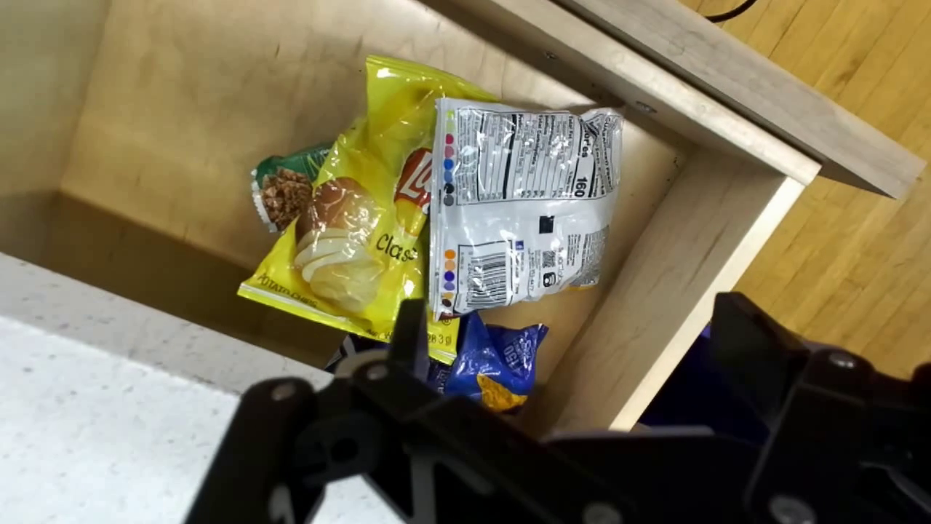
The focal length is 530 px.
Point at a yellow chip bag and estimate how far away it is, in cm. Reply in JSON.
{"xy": [340, 270], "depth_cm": 28.5}
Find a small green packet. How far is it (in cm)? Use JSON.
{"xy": [282, 173], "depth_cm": 31.3}
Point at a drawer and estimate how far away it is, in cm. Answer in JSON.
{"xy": [169, 89], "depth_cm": 31.2}
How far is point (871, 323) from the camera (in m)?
1.285
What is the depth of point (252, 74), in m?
0.312
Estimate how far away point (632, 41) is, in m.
0.237
